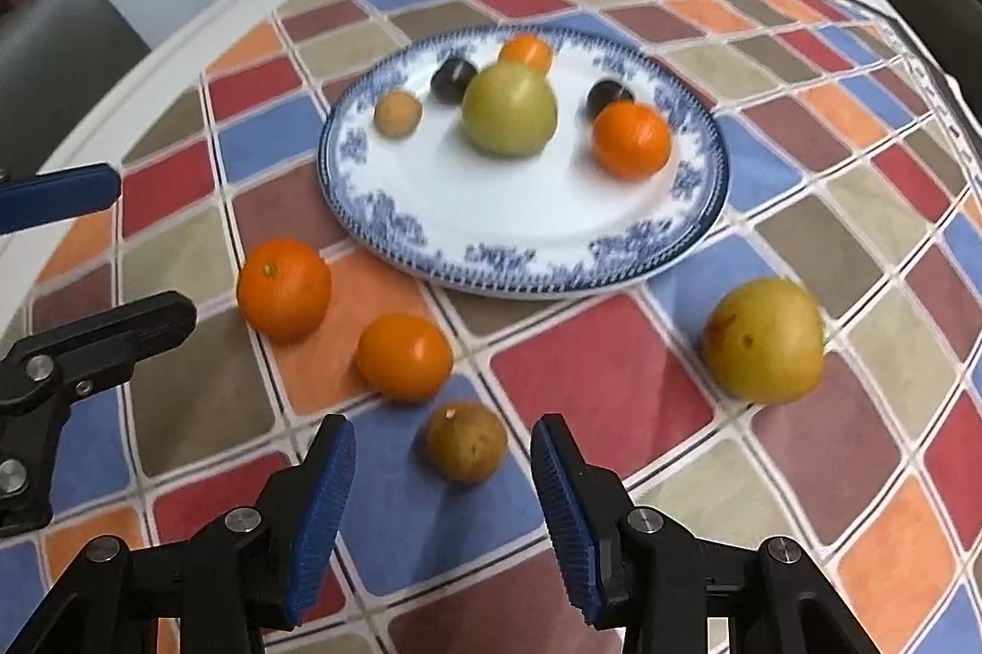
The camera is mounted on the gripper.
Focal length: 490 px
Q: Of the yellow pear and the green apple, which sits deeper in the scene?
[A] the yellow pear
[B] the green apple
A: [B]
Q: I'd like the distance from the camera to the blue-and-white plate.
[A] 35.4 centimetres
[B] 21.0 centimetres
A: [B]
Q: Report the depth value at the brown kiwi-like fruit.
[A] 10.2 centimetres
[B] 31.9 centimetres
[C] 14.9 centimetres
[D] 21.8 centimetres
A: [C]
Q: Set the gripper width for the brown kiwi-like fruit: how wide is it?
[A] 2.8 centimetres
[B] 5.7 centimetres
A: [A]
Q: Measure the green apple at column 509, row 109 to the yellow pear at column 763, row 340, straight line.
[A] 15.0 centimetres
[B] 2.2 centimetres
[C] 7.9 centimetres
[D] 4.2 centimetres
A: [A]
